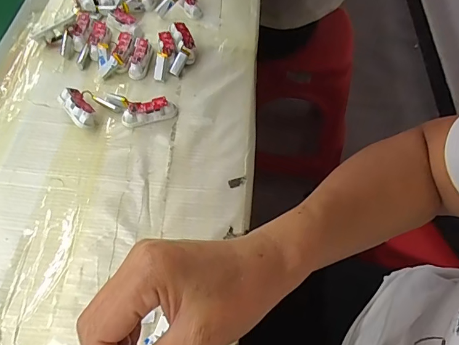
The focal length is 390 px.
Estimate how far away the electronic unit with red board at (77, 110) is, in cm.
44.4
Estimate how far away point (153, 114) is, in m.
0.436
